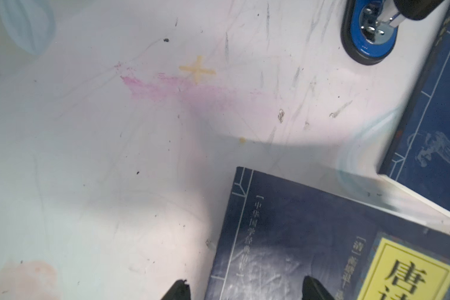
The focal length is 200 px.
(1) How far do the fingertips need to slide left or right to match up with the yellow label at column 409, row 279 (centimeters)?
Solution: 9.2 cm to the right.
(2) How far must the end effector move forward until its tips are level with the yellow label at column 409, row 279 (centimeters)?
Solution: 1.1 cm.
